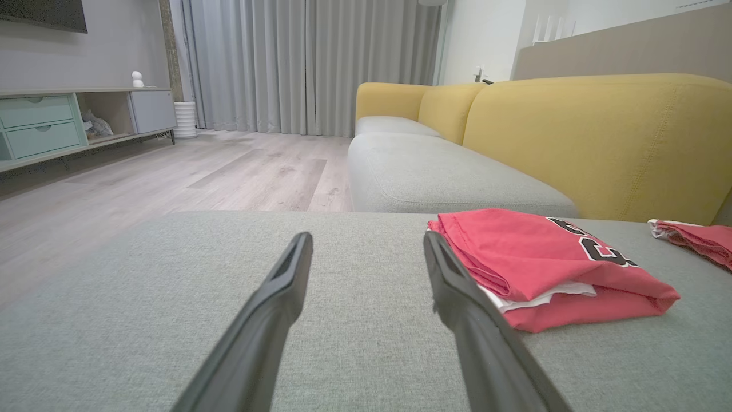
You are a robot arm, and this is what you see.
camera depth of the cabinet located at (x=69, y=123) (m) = 1.5
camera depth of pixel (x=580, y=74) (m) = 1.2
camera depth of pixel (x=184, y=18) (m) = 3.1
